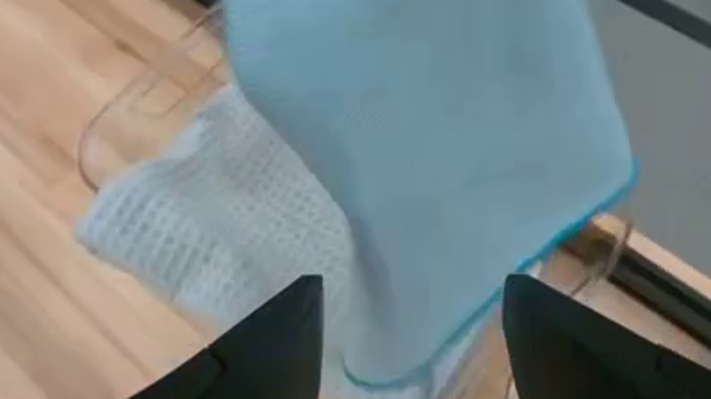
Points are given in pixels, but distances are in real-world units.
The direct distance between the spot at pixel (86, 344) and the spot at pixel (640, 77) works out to 139.0 cm.
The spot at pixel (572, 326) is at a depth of 8.2 cm.
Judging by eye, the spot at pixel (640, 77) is 138.6 cm from the camera.
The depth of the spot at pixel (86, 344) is 37.2 cm.
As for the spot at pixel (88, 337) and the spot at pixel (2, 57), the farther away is the spot at pixel (2, 57).
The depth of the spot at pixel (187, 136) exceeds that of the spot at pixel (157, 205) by 5.8 cm.
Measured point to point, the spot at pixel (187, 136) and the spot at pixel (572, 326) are 30.2 cm apart.
